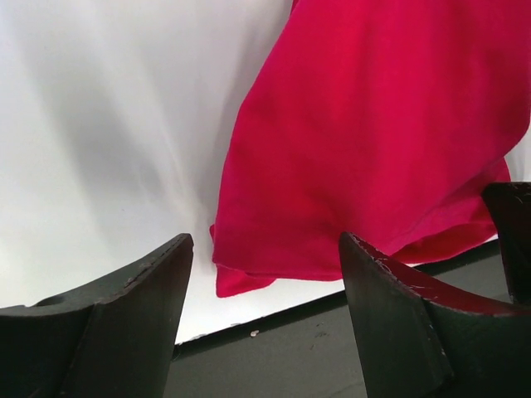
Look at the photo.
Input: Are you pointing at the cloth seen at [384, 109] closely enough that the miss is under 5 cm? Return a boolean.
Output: False
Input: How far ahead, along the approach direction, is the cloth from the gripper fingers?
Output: 4.4 cm ahead.
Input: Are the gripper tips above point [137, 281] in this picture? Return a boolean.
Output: True.
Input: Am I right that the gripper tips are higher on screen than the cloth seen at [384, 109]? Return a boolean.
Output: False.
